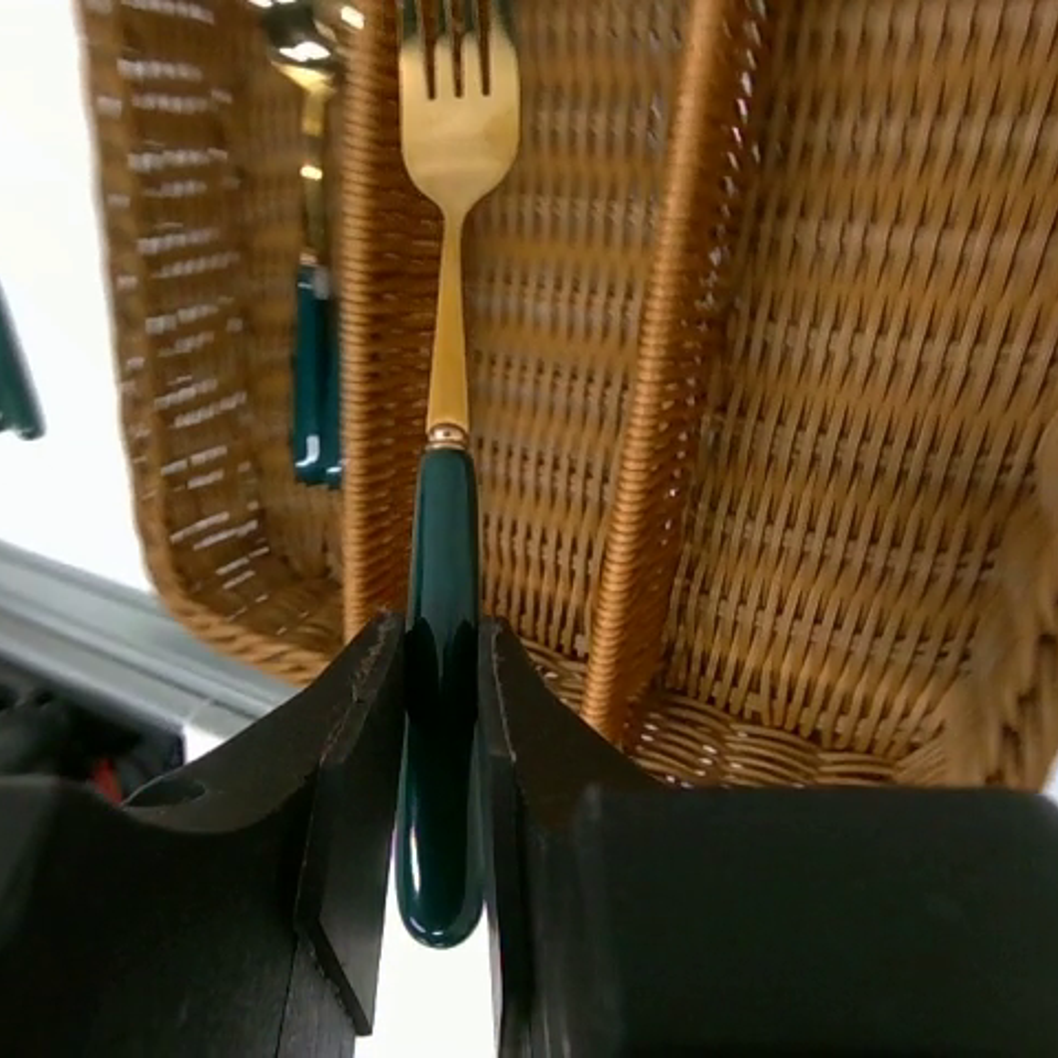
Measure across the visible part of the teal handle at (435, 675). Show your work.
Actual span ≈ 8.2 cm
Opposite edges: (433, 450), (439, 946)
Span in pixels = √((439 - 433)² + (946 - 450)²) = 496 px
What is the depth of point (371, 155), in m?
0.224
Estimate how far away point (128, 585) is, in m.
0.443
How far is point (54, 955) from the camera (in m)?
0.035
